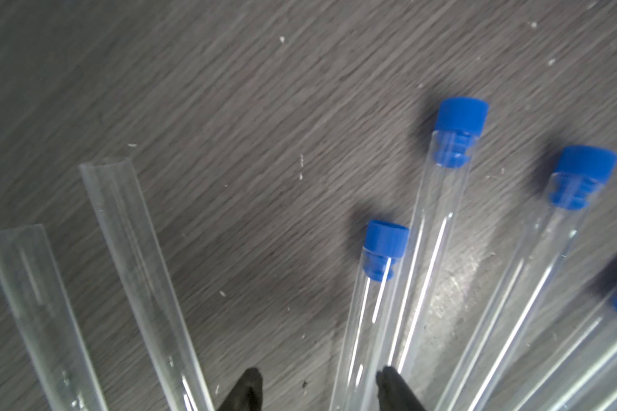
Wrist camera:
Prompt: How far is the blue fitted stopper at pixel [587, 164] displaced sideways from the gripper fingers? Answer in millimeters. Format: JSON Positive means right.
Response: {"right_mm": 99}

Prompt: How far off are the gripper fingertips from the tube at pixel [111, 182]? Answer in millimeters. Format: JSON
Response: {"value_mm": 103}

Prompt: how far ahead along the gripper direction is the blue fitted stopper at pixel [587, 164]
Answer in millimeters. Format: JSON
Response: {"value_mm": 34}

